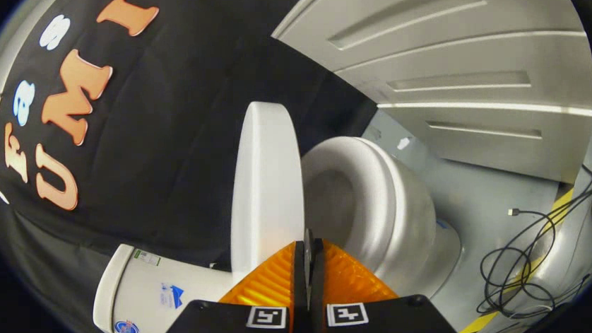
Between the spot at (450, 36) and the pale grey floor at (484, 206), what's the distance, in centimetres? The distance is about 41.8 cm.
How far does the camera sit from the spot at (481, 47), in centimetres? Approximately 11.7 cm.
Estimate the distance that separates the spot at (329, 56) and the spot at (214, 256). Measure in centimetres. About 112.9 cm, straight-line.
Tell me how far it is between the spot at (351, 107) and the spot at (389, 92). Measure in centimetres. About 71.1 cm, straight-line.
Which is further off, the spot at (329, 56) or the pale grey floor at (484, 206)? The pale grey floor at (484, 206) is deeper.
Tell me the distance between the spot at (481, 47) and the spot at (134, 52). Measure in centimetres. ~98.6 cm
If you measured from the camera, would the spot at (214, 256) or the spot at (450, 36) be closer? Closer: the spot at (450, 36)
